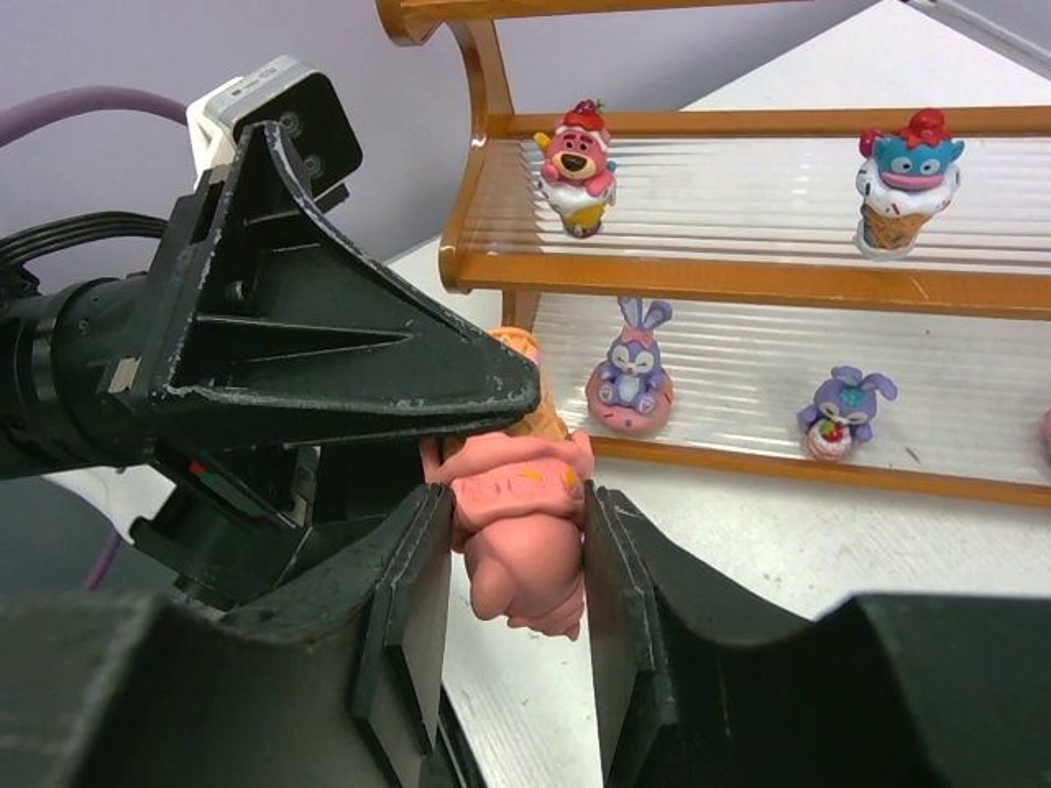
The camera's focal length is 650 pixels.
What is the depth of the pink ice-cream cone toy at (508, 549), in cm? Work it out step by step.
True size ≈ 4.0 cm
Endpoints: (508, 435), (508, 621)
Apparent size = 621 − 435 = 186 px
Distance from the camera = focal length × true size / apparent size = 650 × 4.0 / 186 = 14.0 cm
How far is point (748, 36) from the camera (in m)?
0.666
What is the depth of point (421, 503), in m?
0.126
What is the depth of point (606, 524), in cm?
11.2
